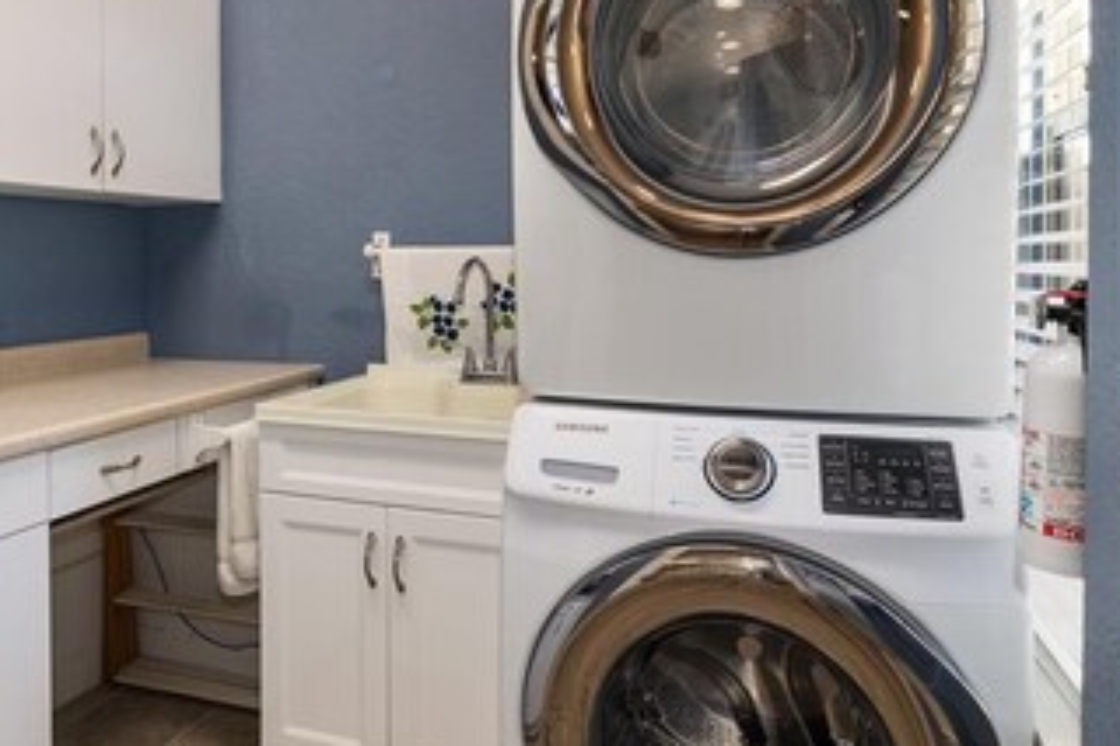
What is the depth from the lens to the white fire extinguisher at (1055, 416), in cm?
87.1
